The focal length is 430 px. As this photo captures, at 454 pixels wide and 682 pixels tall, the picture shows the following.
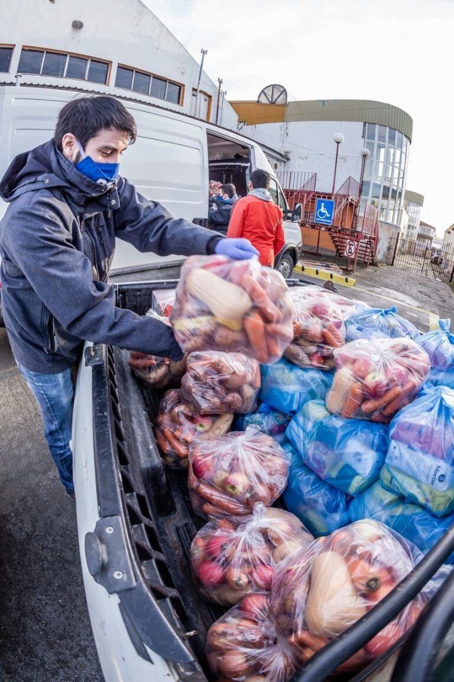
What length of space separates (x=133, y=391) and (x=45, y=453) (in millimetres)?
1413

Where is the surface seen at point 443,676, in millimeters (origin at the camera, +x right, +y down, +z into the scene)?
(355, 548, 700)

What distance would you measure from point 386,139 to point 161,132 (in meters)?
25.2

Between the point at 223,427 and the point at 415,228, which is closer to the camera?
the point at 223,427

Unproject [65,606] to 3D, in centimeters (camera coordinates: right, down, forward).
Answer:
(-80, 132, 212)

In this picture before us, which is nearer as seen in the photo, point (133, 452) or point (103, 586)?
point (103, 586)

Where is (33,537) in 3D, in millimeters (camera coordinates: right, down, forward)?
(-1110, 1131, 2461)

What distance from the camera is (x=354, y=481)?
1693 mm

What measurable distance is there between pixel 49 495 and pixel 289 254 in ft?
20.8

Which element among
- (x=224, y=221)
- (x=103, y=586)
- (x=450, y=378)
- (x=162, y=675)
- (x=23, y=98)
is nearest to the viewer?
(x=162, y=675)

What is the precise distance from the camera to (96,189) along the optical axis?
1761 mm

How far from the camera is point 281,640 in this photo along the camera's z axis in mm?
1246

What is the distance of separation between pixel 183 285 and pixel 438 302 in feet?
36.9

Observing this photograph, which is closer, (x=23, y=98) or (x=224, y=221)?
(x=23, y=98)

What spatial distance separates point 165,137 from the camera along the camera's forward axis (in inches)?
198

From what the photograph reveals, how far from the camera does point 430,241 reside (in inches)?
2261

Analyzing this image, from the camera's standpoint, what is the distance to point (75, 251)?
1577mm

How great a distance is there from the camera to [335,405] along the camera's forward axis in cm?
185

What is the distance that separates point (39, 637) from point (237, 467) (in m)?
1.25

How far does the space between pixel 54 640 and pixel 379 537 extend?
164 cm

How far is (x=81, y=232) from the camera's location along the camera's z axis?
184 cm

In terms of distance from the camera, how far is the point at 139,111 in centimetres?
468

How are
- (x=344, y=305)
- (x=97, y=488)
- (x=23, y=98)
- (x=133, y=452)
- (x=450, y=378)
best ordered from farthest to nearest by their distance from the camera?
(x=23, y=98), (x=344, y=305), (x=450, y=378), (x=133, y=452), (x=97, y=488)
